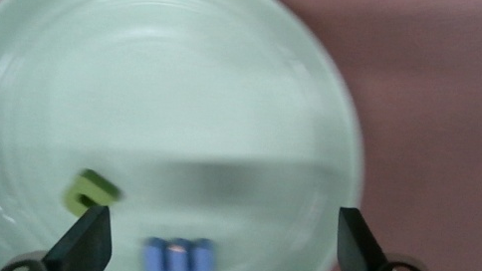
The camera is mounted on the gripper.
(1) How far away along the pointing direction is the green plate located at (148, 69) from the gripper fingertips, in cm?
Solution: Roughly 3.5 centimeters.
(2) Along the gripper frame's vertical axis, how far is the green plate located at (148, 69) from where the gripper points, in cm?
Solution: You'd move 6.6 centimeters up.
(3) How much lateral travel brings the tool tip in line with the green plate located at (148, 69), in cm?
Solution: Maybe 3.9 centimeters to the left.
